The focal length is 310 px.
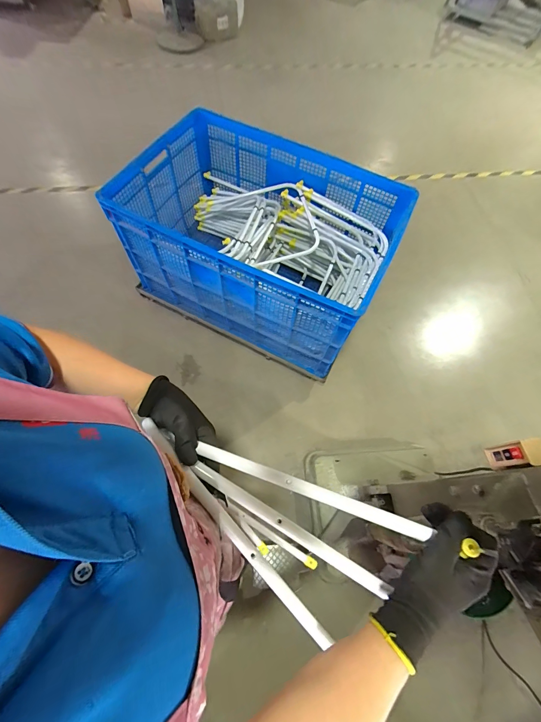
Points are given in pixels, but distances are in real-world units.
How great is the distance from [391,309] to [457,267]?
0.688m

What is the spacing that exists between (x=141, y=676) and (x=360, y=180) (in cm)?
149.3

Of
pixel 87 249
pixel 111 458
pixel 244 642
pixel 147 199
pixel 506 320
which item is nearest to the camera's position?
pixel 111 458

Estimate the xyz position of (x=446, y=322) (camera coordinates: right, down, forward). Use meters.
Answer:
(1.049, -0.231, 1.829)

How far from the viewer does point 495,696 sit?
1164 millimetres

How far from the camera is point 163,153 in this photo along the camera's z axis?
4.299 feet

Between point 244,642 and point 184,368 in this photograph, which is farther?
point 184,368

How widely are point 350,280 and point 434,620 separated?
1238 mm

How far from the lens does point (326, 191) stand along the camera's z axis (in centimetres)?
137.2

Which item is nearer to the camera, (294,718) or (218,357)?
(294,718)

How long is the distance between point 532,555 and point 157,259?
1.401m

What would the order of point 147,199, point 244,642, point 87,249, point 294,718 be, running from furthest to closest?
point 87,249 > point 147,199 > point 244,642 > point 294,718

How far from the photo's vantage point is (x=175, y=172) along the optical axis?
1.450 m

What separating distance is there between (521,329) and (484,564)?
217.6 cm

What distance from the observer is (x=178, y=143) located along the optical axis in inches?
52.89

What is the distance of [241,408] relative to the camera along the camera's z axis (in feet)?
4.891

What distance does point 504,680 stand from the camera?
117.1cm

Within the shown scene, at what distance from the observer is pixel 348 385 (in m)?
1.494

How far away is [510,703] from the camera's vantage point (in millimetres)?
1140

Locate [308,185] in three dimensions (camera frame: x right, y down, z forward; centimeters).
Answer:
(17.4, -79.3, 138.8)

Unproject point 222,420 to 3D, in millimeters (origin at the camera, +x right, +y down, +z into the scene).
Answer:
(-228, 281, 1461)

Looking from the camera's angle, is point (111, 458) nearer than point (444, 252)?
Yes

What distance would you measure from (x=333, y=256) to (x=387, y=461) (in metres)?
0.939
